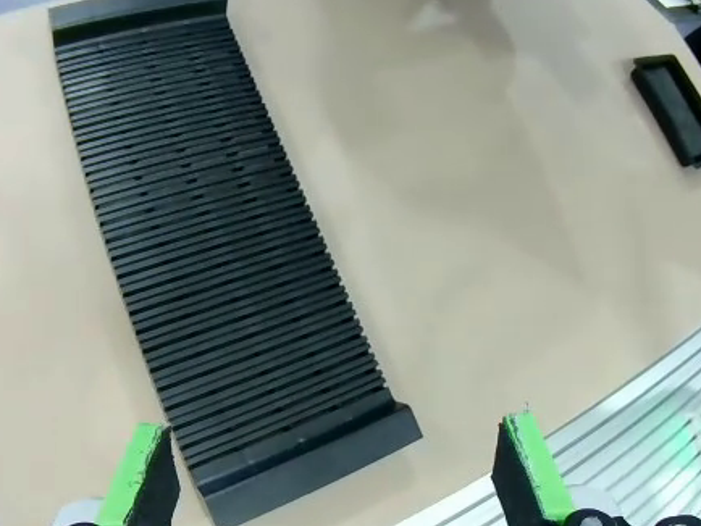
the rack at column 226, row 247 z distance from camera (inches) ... 18.7
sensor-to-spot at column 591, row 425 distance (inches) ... 29.7
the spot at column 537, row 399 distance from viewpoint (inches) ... 22.0
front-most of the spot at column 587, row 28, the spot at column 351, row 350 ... spot at column 351, row 350
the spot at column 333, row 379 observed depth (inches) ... 18.4
